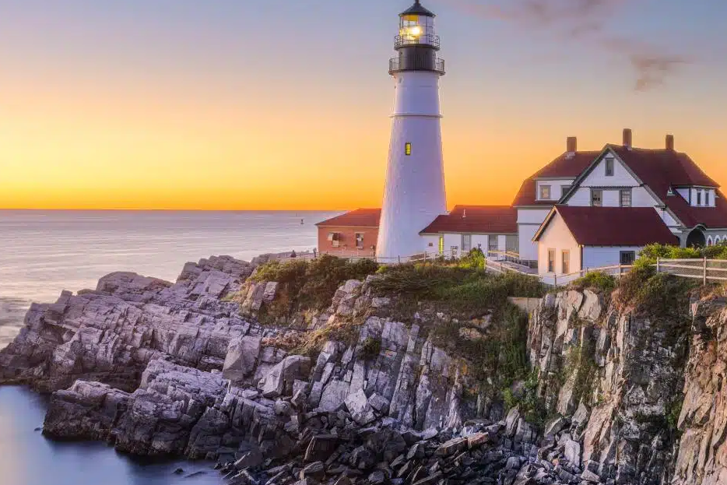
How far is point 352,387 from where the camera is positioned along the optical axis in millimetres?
35320

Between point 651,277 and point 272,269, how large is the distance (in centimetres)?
2839

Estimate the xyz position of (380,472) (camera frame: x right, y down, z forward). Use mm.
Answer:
(578, 7169, 27548)

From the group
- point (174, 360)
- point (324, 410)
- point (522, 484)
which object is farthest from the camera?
point (174, 360)

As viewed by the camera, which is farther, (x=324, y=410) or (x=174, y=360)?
(x=174, y=360)

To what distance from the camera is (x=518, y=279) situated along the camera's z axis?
36172 mm

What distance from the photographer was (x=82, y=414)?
37.6 metres

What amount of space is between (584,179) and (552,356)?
14.7 m

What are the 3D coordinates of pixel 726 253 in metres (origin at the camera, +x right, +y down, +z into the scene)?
(11.76, 0.37, 27.27)

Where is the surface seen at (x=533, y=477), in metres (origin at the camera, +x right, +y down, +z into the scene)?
(4.93, 6.79, 25.01)

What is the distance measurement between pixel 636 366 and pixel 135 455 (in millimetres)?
19158

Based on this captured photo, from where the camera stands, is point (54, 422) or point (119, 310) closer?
point (54, 422)

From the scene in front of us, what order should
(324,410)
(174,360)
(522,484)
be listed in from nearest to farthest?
(522,484) → (324,410) → (174,360)

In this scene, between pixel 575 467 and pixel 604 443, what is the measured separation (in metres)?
1.23

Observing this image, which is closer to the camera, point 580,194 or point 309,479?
point 309,479

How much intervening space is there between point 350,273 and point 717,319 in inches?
1035

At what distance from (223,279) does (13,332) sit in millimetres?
18001

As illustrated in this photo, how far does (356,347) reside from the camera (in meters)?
36.8

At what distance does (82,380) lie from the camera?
1668 inches

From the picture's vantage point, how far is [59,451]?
1395 inches

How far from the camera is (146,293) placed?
56693mm

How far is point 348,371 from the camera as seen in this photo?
36.0 meters

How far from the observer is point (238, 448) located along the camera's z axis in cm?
3287
